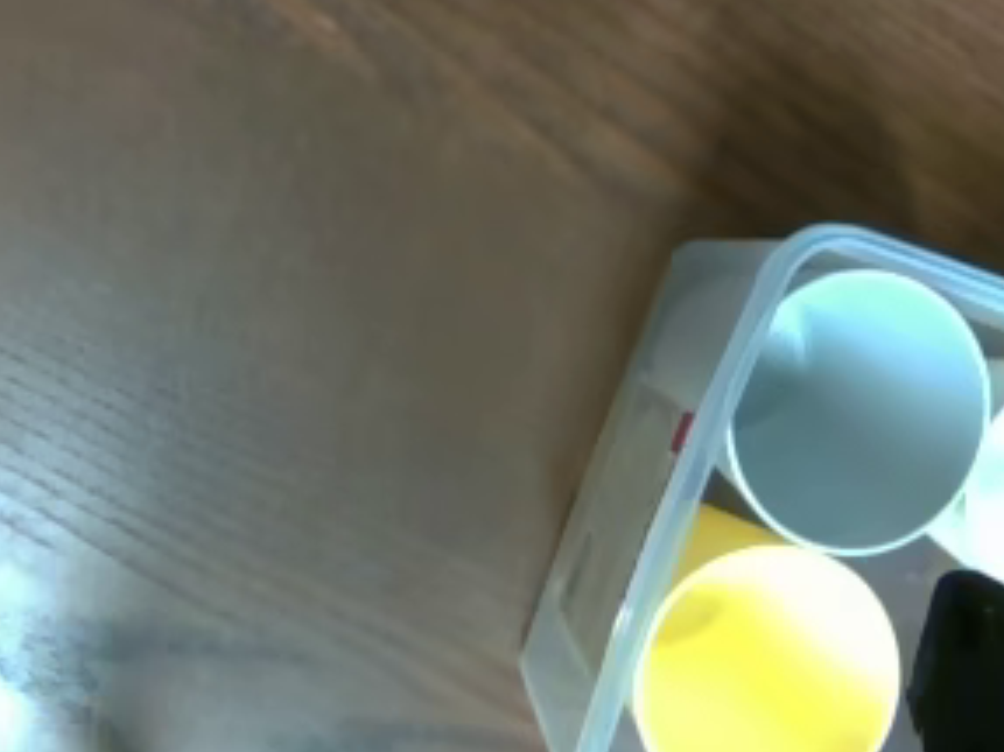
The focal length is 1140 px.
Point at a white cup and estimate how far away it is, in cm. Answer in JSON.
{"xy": [862, 410], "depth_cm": 35.5}
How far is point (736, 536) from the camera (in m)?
0.310
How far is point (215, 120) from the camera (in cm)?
36.2
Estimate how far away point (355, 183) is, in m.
0.371
